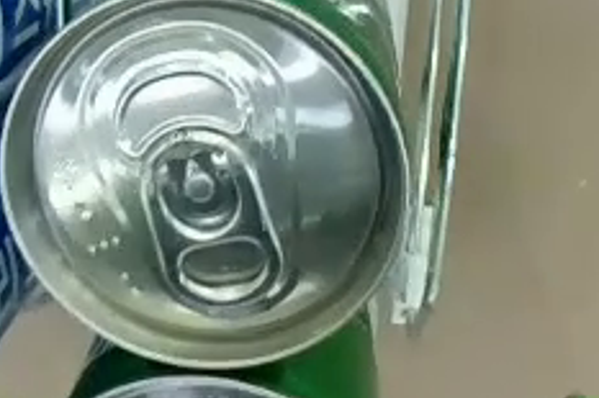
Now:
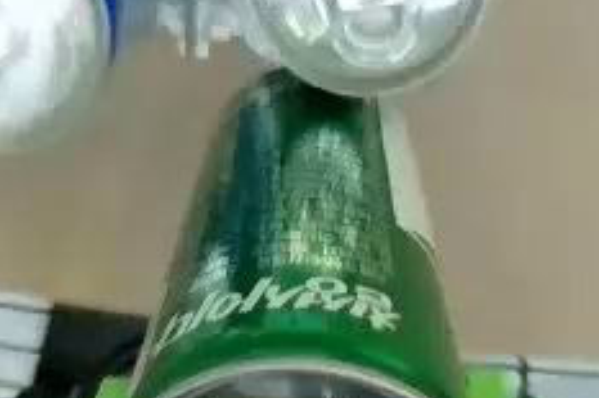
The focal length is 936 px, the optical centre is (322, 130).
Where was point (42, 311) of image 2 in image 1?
out of view
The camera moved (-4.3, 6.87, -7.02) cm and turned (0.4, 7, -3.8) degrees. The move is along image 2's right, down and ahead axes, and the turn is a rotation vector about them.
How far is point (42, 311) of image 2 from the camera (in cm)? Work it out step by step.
In image 1: out of view, so can't triangulate
Depth: about 53.8 cm
